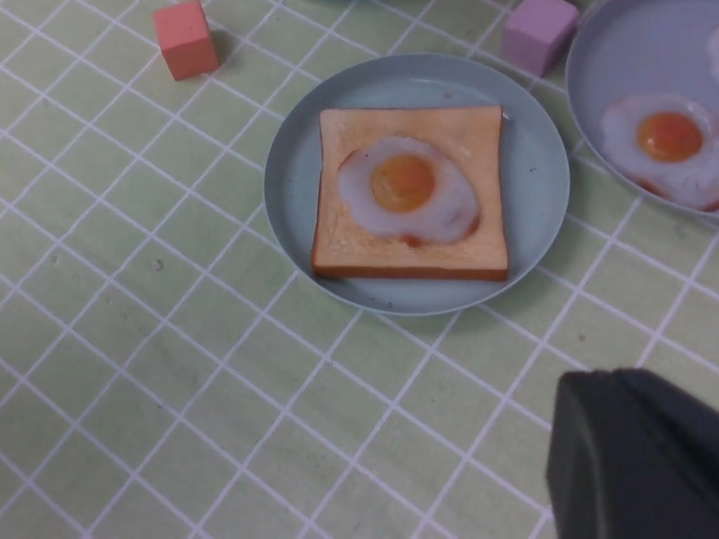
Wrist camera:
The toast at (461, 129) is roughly 112 millimeters across.
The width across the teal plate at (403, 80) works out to 189 millimeters.
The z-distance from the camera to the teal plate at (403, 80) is 543 millimeters.
